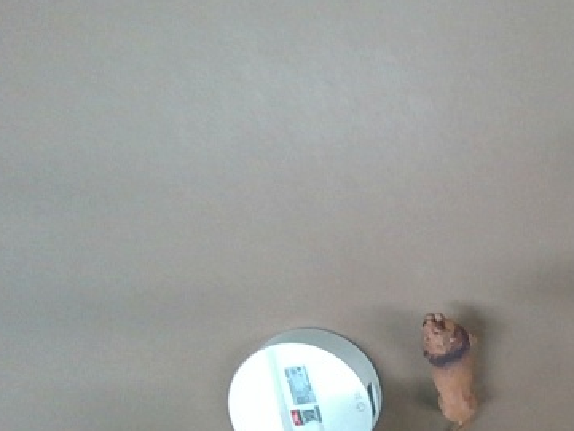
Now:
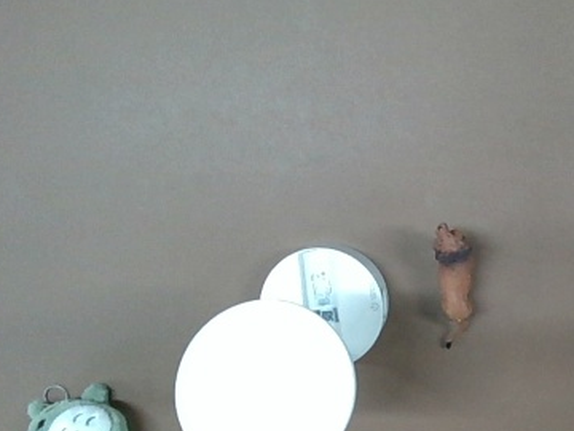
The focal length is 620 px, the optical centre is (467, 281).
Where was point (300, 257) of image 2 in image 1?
[271, 354]
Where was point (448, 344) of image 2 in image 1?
out of view
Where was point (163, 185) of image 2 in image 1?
[114, 272]
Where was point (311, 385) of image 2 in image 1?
out of view
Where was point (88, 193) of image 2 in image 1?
[34, 286]
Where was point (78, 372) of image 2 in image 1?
out of view
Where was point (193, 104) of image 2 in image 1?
[135, 178]
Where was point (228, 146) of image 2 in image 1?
[180, 223]
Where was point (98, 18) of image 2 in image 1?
[15, 86]
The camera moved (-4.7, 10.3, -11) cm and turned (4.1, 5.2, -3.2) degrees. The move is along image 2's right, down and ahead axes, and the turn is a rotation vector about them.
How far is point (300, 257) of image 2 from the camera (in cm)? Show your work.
In image 1: (271, 354)
Lens distortion: small
Without the rotation = (271, 354) rotated by (-4.1, -5.2, 3.2) degrees = (199, 390)
Shift in y = 390 − 257 = 133 px
Pixels from centre = 390 − 281 = 109 px
Depth = (focal length × move down − pixels from centre × move ahead) ÷ shift = (620 × 10.3 − 109 × (-11)) ÷ 133 = (6386 − (-1199)) ÷ 133 = 7585 ÷ 133 = 57.0 cm
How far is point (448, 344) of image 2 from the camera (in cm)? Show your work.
In image 1: out of view, so can't triangulate
Estimated depth ≈ 62.3 cm
